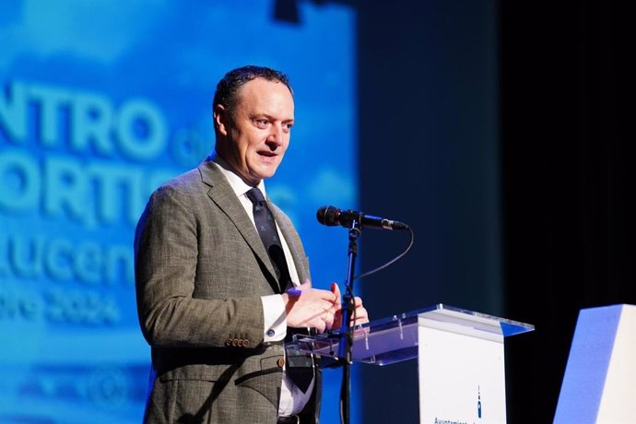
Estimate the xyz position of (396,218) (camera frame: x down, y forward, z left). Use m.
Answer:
(0.04, 10.63, -0.46)

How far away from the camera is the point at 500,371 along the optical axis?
17.0 feet

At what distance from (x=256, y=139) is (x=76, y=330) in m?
2.30

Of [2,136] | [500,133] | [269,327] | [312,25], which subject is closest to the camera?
[269,327]

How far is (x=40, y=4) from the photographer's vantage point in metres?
7.95

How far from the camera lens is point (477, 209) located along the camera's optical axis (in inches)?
456

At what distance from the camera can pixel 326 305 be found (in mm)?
5051

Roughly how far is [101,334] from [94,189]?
2.11ft

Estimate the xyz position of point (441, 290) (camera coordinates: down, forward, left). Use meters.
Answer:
(0.47, 11.02, -0.75)

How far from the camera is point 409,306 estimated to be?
34.5 ft

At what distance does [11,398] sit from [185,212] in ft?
7.95

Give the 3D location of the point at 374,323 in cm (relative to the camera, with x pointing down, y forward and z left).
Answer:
(29, 475, -15)

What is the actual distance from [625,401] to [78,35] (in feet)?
11.3

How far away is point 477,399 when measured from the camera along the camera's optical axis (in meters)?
5.01

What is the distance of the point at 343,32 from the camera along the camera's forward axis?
1030cm

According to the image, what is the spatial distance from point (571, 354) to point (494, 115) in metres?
5.77

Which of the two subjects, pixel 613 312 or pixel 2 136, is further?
pixel 2 136

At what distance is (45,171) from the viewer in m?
7.82

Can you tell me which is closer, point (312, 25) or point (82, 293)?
point (82, 293)

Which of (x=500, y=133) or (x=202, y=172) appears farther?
(x=500, y=133)

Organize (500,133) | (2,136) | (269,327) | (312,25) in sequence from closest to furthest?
1. (269,327)
2. (2,136)
3. (312,25)
4. (500,133)

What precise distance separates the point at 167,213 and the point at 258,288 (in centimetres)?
35

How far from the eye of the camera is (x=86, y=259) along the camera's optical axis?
310 inches
